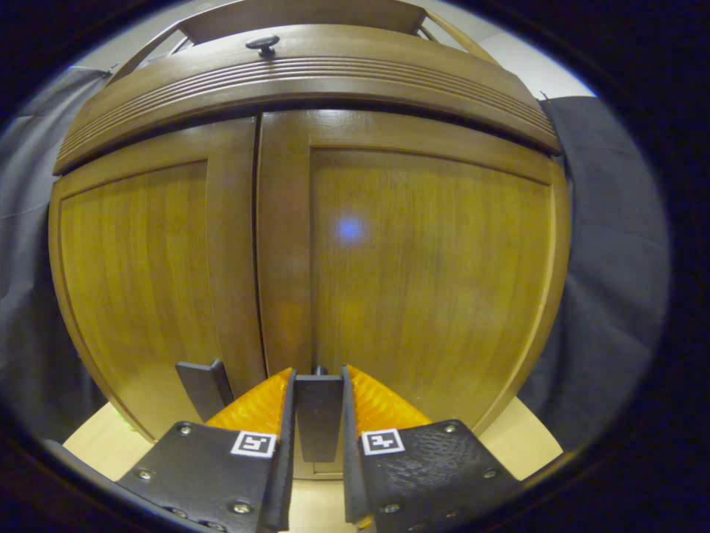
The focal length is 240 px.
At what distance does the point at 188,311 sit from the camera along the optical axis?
0.137m

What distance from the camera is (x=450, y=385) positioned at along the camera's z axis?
0.185 meters

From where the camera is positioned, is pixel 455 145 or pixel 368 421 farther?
pixel 455 145

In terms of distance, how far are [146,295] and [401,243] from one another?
193 mm

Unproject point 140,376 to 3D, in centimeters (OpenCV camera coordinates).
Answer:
(-21.4, 13.1, 14.3)

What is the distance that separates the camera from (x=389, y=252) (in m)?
0.145

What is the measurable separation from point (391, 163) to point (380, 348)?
13.9 cm

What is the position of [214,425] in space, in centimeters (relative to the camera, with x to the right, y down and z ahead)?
(-5.5, 7.6, 6.4)

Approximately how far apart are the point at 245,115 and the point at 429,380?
26.7 cm

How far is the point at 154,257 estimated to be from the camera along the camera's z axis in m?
0.124

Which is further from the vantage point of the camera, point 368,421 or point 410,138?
point 410,138

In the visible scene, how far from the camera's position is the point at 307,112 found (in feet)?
0.377

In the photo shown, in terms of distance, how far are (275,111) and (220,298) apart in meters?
0.144

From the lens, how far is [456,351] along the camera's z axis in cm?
17.3

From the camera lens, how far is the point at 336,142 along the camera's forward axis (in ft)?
0.403

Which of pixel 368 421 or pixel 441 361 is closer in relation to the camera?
pixel 368 421

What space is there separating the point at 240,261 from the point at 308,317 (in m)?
0.059

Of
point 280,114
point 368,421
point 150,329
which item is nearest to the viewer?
point 368,421

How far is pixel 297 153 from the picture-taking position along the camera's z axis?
121 mm

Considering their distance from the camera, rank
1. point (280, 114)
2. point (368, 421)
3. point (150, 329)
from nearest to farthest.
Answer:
point (368, 421), point (280, 114), point (150, 329)

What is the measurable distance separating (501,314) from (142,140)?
0.334 m

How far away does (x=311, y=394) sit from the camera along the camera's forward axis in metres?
0.120

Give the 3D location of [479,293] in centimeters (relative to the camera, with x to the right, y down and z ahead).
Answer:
(9.6, 2.2, 16.3)
